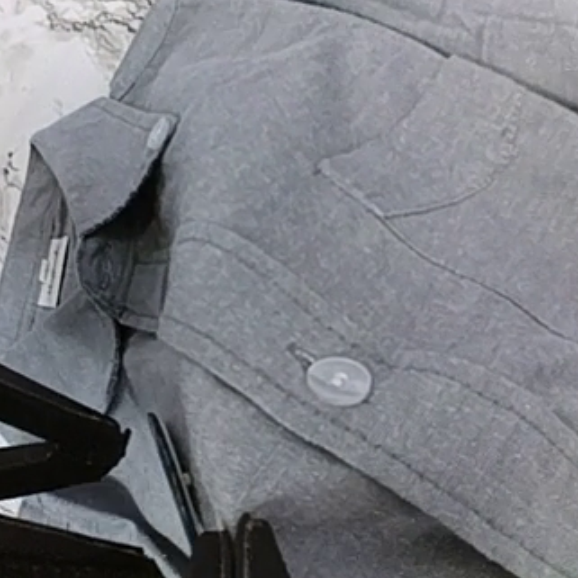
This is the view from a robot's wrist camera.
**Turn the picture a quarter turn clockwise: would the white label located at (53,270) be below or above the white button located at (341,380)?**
above

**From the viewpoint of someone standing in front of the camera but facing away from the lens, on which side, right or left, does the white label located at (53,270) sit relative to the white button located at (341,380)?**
left

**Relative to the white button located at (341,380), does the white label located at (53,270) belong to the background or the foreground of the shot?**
the background

